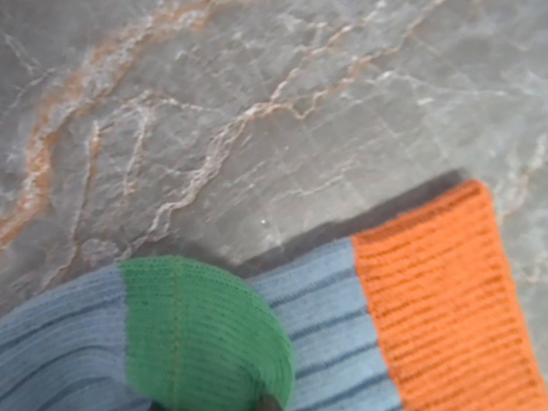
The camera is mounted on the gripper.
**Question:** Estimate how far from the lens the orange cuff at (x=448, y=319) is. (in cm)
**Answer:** 10.8 centimeters or so.

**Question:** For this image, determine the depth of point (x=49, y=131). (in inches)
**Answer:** Looks like 3.3 inches.

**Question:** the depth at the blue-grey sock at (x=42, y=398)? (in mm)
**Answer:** I'd say 83 millimeters.

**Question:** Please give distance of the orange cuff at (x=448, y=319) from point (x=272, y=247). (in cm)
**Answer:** About 5.4 centimeters, straight-line.

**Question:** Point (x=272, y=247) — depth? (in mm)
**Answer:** Around 100 millimeters.

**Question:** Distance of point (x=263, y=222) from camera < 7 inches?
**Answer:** Yes

